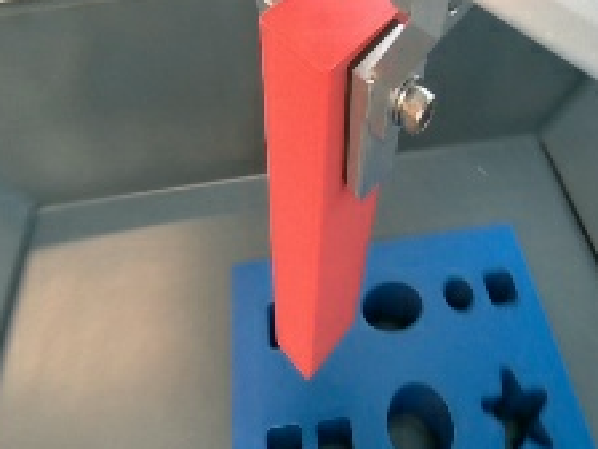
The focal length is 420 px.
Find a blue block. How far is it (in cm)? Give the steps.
Pixel: (447, 426)
Edge pixels: (233, 396), (572, 396)
Apparent span = 572 − 233 = 339 px
True span ≈ 22.6 cm
Depth = focal length × true span ÷ apparent span = 420 × 22.6 ÷ 339 = 28.0 cm
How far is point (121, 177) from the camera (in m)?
0.416
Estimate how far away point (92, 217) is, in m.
0.413
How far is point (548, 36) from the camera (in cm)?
7.0
